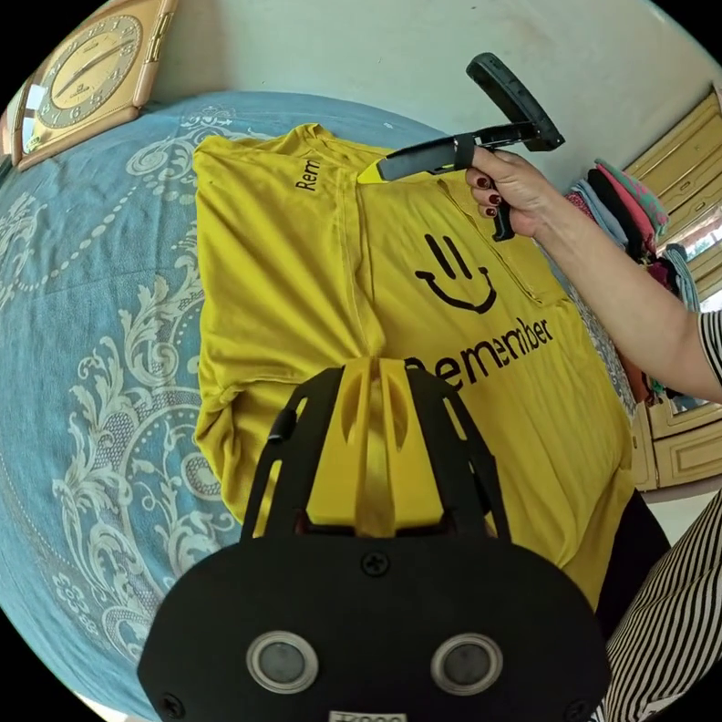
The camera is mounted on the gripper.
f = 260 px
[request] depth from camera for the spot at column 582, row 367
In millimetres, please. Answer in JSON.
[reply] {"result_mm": 473}
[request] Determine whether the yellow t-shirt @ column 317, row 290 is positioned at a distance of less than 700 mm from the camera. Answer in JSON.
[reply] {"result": true}
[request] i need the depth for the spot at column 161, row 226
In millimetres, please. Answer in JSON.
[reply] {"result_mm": 267}
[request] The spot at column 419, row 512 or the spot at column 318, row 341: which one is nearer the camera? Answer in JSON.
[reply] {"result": "spot at column 419, row 512"}
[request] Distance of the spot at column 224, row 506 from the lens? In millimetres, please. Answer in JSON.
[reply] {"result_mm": 195}
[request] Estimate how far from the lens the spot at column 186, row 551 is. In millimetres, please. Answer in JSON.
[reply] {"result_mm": 164}
